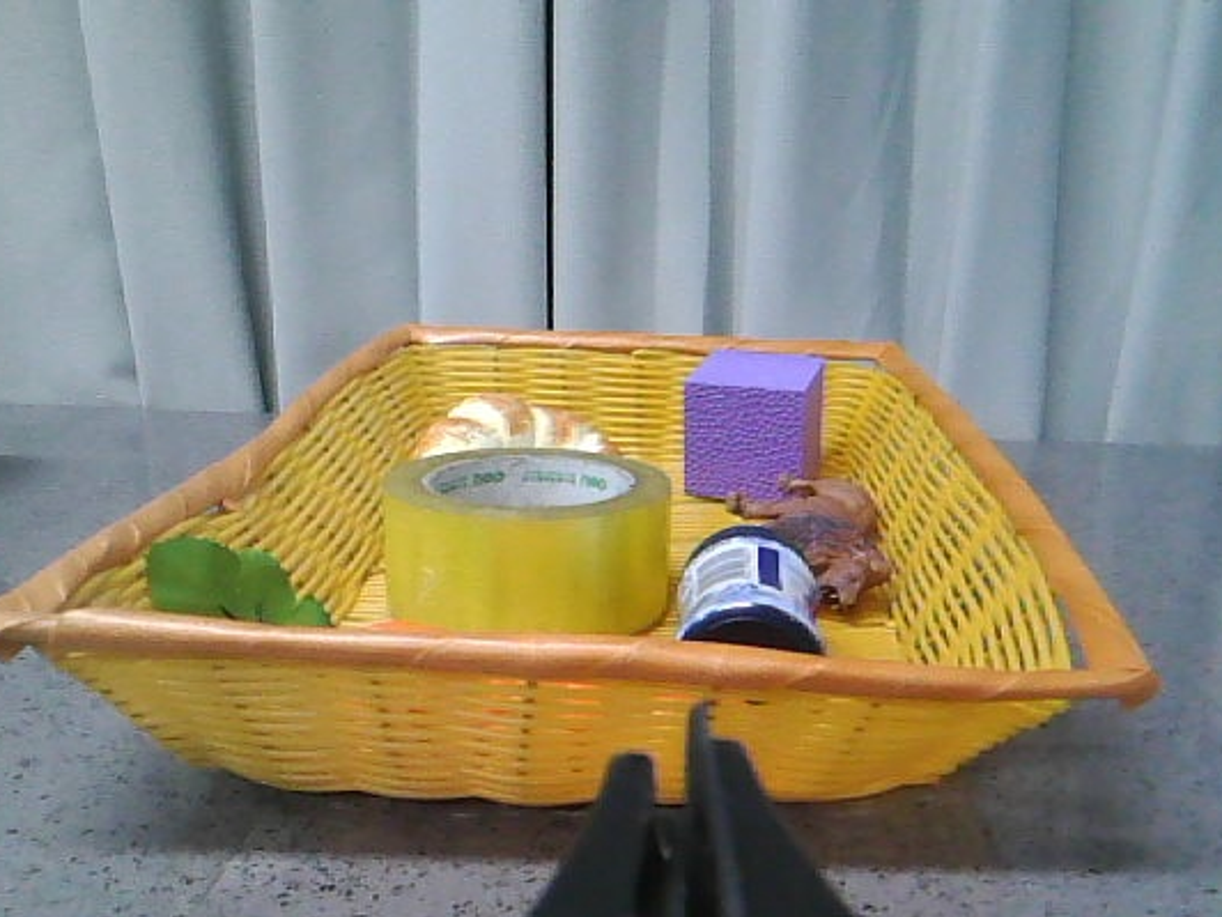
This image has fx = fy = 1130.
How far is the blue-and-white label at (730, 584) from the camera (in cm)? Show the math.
True span: about 4.4 cm
Opposite edges: (681, 584), (816, 584)
Span in the image = 816 - 681 = 135 px
Depth = focal length * true span / span in the image = 1130 * 4.4 / 135 = 36.8 cm
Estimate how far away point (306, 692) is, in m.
0.278
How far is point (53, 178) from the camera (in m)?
0.742
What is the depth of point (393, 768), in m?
0.300
